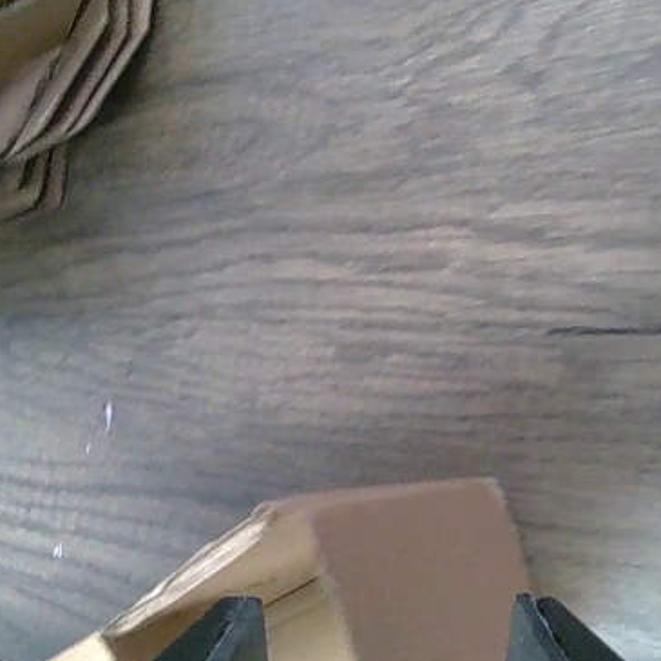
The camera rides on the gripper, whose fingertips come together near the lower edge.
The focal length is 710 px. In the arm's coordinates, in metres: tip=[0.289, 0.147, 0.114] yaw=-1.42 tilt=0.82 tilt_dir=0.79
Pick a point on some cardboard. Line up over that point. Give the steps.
Cardboard: at (388, 587)
Where the gripper would land: (600, 582)
Gap right in the picture ≈ -0.020 m
Gap up in the picture ≈ 0.004 m
Picture right, in the arm's axes = (cos(yaw), sin(yaw)) = (cos(-1.42), sin(-1.42)) = (0.150, -0.989)
Picture up, in the arm's axes = (-sin(yaw), cos(yaw)) = (0.989, 0.150)
Move = gap right * picture right + gap up * picture up = -0.020 * (0.150, -0.989) + 0.004 * (0.989, 0.150) = (0.001, 0.020) m
Goal = tip + move = (0.289, 0.147) + (0.001, 0.020) = (0.290, 0.167) m
Distance to move = sqrt(0.001^2 + 0.020^2) = 0.02002 m
Lined up already (within 0.02 m)? 0.02002 >= 0.02, so no
